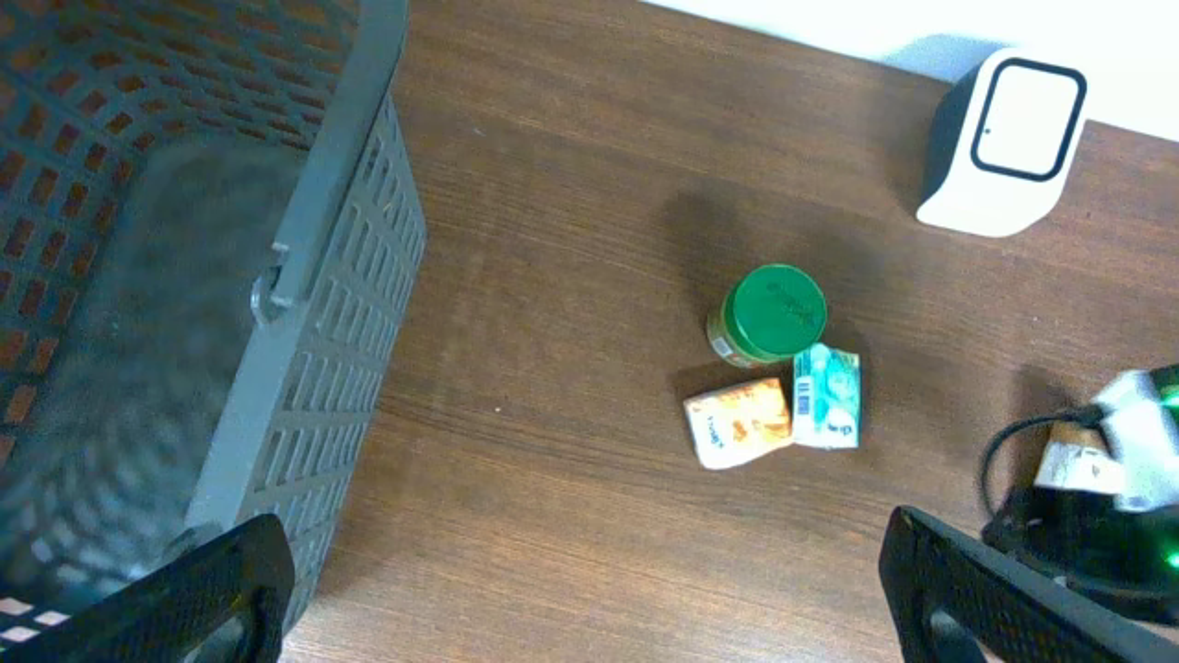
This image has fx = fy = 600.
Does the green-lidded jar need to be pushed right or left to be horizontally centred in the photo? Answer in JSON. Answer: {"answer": "left"}
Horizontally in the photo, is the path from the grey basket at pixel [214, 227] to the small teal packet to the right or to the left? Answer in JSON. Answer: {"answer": "right"}
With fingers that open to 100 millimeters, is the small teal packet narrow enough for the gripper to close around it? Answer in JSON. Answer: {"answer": true}
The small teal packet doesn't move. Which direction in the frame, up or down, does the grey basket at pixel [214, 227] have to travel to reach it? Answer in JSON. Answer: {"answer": "down"}
